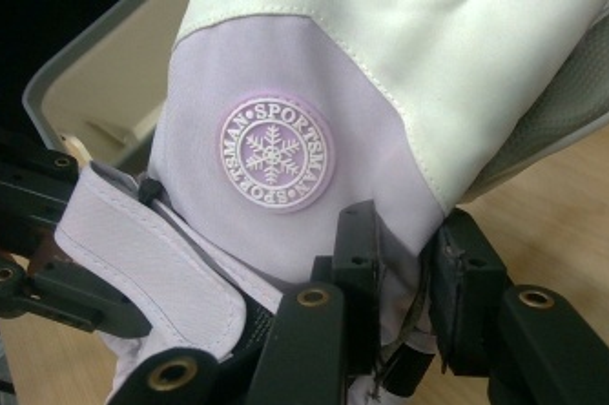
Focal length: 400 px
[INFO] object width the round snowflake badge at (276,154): 1 inch.
